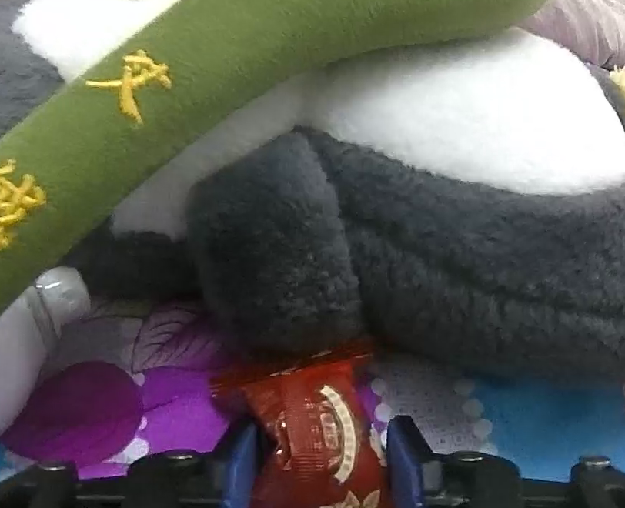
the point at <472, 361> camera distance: 16.9 cm
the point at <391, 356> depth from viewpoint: 20.1 cm
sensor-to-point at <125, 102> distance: 11.6 cm
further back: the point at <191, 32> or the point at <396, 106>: The point at <396, 106>
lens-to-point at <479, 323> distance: 15.3 cm
